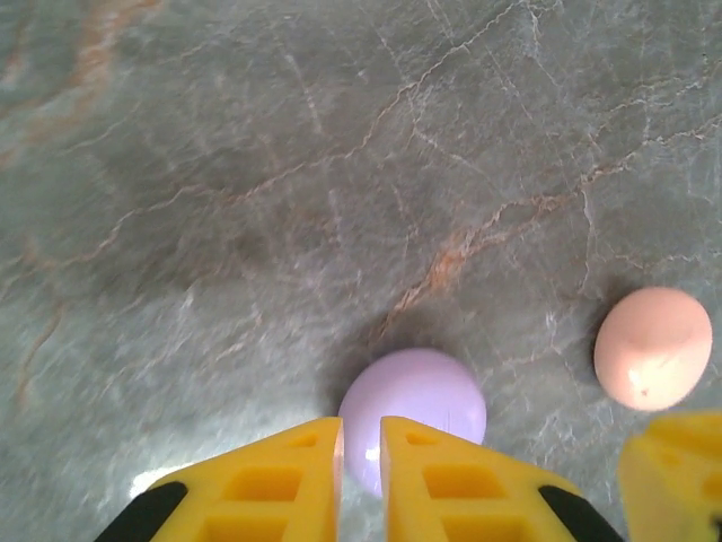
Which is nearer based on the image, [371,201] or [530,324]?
[371,201]

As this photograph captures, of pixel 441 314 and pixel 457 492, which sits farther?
pixel 441 314

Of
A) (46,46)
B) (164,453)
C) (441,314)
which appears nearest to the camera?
(46,46)

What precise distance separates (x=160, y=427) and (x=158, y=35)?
0.104m

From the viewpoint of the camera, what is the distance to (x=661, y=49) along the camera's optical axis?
0.161m

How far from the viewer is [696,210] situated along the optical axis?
0.604ft

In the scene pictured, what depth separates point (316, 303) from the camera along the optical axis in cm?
13.5

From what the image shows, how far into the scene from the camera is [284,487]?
6.9 centimetres

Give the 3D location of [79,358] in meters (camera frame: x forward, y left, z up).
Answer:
(0.116, 0.073, -0.023)

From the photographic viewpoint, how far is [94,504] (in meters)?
0.125

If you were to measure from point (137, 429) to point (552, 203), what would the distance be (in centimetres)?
15.3

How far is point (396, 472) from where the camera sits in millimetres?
70

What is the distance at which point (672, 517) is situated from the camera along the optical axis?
0.093m

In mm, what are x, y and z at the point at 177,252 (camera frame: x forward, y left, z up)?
(119, 48, 5)

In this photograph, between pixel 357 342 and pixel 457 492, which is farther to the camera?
pixel 357 342

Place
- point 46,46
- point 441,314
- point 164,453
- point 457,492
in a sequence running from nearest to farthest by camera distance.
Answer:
1. point 457,492
2. point 46,46
3. point 164,453
4. point 441,314

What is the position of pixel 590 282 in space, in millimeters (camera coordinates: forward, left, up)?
(172, -92, -4)

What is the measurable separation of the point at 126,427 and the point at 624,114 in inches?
7.69

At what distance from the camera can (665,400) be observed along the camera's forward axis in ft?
0.558

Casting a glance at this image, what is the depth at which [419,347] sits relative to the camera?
15.1cm

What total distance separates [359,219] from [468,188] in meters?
0.039

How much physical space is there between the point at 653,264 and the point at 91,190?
0.203m

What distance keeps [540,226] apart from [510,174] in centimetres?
2.3
